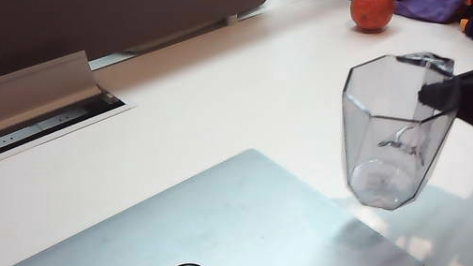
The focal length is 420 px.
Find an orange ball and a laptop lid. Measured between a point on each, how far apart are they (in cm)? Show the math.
Orange ball: at (372, 7), depth ~ 75.1 cm
Laptop lid: at (224, 259), depth ~ 35.9 cm
Gap across the image ~ 44.5 cm
Depth gap = 75.1 - 35.9 = 39.2 cm
Straight-line distance = sqrt(gap across the image**2 + depth gap**2) = sqrt(44.5**2 + 39.2**2) = 59.3 cm
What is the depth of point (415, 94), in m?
0.34
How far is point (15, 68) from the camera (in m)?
0.61
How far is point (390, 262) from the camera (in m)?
0.35
